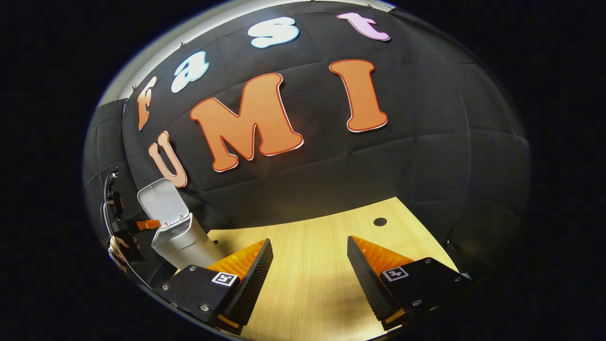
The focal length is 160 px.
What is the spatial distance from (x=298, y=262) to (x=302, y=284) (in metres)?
0.114

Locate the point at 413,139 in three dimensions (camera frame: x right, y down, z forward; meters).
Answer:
(0.521, -0.239, 0.545)

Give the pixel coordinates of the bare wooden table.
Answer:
(312, 246)

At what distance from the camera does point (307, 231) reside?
670 mm

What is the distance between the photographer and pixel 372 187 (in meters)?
0.671

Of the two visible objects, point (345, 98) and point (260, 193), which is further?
point (260, 193)

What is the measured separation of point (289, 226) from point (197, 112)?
76.4 centimetres

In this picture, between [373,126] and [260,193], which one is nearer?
[373,126]

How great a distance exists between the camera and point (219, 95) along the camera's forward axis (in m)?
0.494

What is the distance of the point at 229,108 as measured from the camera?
0.522m

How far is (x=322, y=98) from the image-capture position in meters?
0.507

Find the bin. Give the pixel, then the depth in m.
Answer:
(182,244), 0.408 m

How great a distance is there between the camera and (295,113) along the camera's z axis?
538 mm

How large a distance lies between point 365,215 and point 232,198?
64.5 cm

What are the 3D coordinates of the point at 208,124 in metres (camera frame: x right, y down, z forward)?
(-0.397, -0.298, 0.547)

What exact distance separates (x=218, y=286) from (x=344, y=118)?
0.638m

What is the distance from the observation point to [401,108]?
19.25 inches

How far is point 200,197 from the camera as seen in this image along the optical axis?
73.9 cm

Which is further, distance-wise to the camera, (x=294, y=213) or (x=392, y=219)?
(x=294, y=213)
